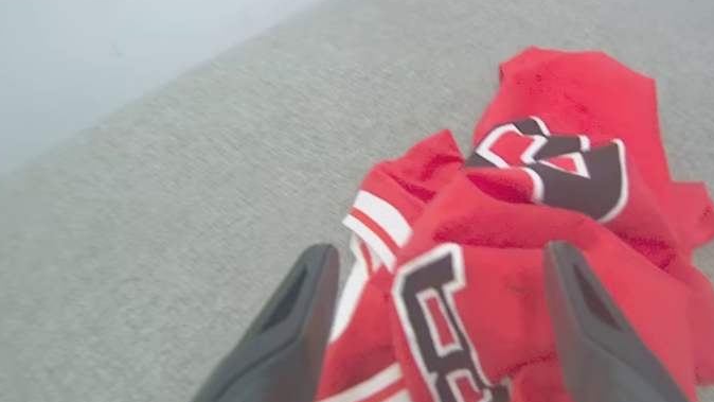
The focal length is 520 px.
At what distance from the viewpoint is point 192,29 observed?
557 millimetres

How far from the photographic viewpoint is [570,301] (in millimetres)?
83

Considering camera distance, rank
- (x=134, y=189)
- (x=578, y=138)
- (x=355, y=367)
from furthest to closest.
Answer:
1. (x=134, y=189)
2. (x=578, y=138)
3. (x=355, y=367)

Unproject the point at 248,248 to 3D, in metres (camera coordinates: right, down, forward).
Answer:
(-0.049, 0.022, 0.252)

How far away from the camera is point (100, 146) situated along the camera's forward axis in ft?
1.110

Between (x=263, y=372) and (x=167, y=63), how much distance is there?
1.752ft

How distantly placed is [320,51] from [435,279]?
0.265 m

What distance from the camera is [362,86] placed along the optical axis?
0.323m

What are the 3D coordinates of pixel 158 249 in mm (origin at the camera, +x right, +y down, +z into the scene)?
(-91, 23, 263)

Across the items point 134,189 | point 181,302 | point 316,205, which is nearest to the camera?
point 181,302

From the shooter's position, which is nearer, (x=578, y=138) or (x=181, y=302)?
(x=578, y=138)

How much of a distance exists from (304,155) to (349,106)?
44 millimetres

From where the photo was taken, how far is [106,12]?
0.499m

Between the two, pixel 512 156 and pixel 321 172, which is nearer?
pixel 512 156

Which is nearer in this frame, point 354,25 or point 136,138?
point 136,138

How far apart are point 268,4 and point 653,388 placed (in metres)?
0.598

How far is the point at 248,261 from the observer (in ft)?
0.809

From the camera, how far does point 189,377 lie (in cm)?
21.4

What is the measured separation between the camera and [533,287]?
0.123 meters

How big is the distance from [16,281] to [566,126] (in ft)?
0.868

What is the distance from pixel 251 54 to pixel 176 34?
198 mm

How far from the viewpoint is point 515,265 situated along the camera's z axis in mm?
125

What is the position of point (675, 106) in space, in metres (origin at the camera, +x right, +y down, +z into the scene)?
(0.182, -0.056, 0.272)
